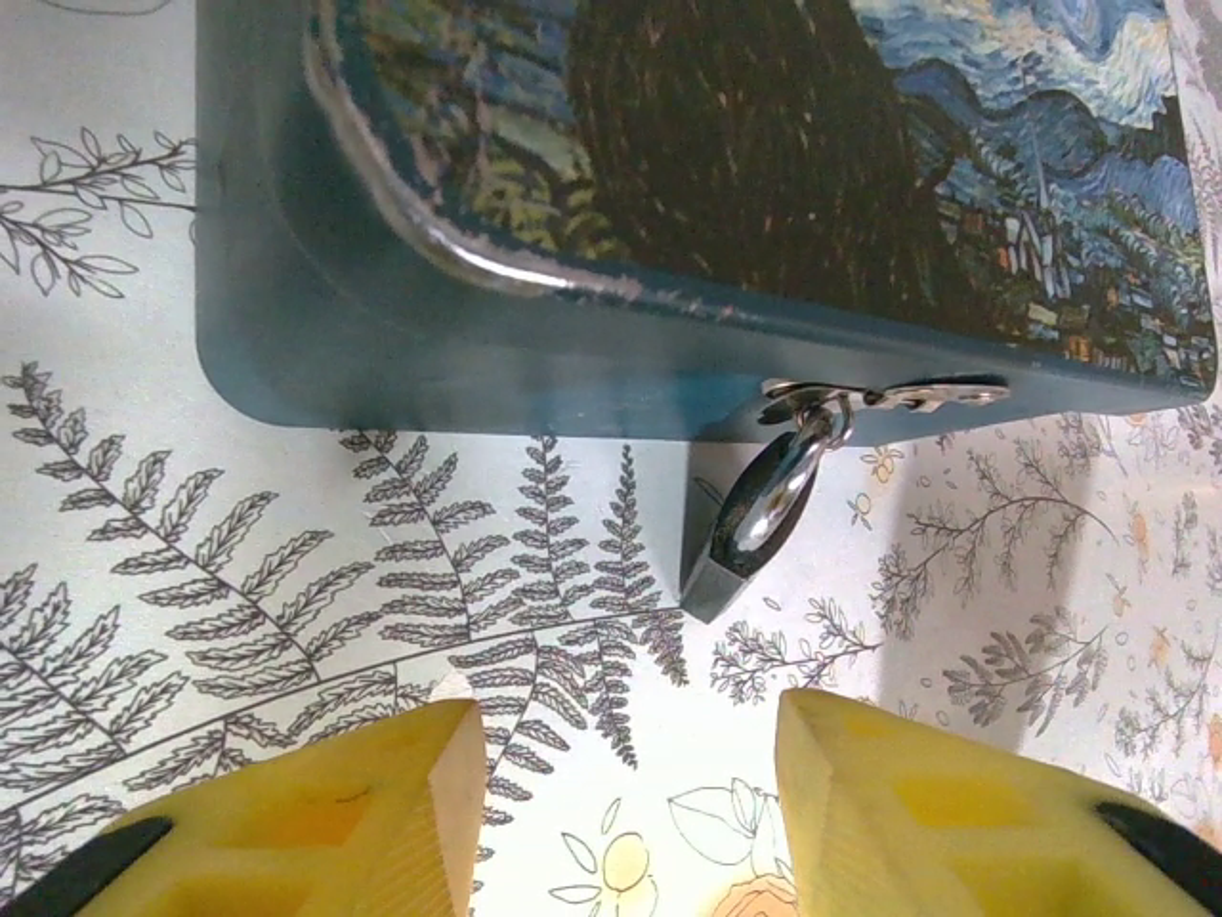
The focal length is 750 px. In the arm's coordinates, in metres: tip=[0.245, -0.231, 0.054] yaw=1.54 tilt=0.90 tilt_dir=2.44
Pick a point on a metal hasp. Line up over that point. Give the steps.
Metal hasp: at (766, 501)
Spot straight below the gripper: (485, 705)
Gap right in the picture ≈ 0.028 m
Gap up in the picture ≈ 0.032 m
Picture right, in the arm's axes = (cos(yaw), sin(yaw)) = (cos(1.54), sin(1.54)) = (0.031, 1.000)
Picture up, in the arm's axes = (-sin(yaw), cos(yaw)) = (-1.000, 0.031)
Move = gap right × picture right + gap up × picture up = 0.028 × (0.031, 1.000) + 0.032 × (-1.000, 0.031) = (-0.031, 0.029) m
Target = tip + move = (0.245, -0.231) + (-0.031, 0.029) = (0.214, -0.202) m
Length of the move = √((-0.031)² + 0.029²) = 0.042 m
Lined up before the move (within 0.02 m)? 0.042 ≥ 0.02, so no
